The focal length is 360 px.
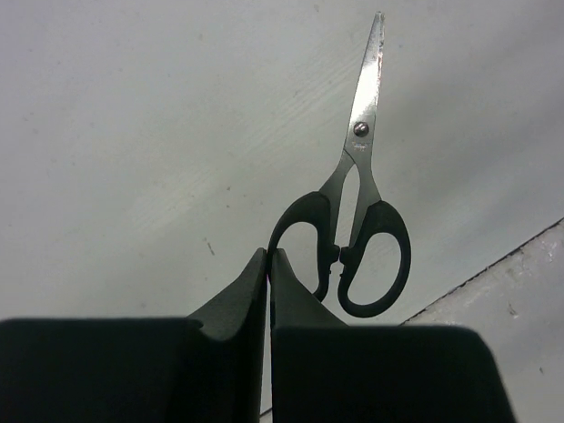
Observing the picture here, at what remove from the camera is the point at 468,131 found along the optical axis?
0.296 metres

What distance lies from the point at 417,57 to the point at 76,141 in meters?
0.308

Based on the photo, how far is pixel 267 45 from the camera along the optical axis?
30.3cm

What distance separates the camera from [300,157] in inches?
12.10

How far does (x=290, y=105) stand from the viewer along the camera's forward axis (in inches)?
12.00

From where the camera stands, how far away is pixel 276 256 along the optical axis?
13.4cm

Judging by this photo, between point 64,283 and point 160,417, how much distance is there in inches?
14.22

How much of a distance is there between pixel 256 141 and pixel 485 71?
0.201 metres

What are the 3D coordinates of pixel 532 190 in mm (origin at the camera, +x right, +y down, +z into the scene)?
(213, -18, 295)

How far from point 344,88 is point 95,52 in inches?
8.69

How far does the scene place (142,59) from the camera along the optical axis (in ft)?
1.020

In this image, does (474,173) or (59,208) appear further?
(59,208)

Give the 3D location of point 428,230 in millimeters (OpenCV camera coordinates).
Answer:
(127, 16, 304)

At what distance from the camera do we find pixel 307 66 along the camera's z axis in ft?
0.990

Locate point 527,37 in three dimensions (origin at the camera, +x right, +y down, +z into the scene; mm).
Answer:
(202, -143, 287)

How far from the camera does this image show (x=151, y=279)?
32.5 centimetres

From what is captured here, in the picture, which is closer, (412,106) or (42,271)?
(412,106)

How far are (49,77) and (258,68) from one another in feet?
0.620

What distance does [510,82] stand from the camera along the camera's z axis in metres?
0.291

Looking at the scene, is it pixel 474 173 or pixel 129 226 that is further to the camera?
pixel 129 226

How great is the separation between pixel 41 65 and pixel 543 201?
455 mm
